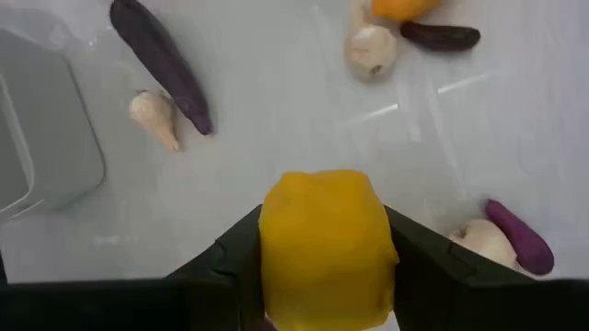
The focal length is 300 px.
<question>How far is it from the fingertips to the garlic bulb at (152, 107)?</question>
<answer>25.1 centimeters from the fingertips.</answer>
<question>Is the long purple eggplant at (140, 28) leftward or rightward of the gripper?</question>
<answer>Left!</answer>
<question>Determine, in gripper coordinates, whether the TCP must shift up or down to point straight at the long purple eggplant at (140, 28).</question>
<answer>The gripper should go up.</answer>
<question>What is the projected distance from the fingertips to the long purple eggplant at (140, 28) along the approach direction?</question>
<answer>Roughly 22.2 centimeters.</answer>
